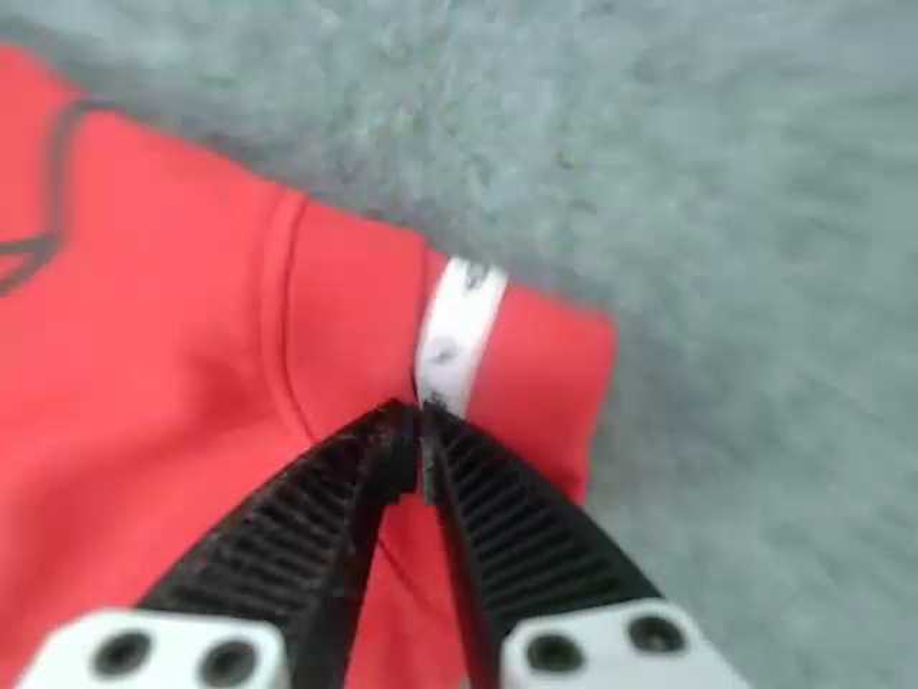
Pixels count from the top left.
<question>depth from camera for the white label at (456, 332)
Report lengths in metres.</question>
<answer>0.119 metres</answer>
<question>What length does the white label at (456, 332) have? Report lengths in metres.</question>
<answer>0.027 metres</answer>
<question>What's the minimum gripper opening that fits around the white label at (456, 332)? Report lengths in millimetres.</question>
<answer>12 millimetres</answer>
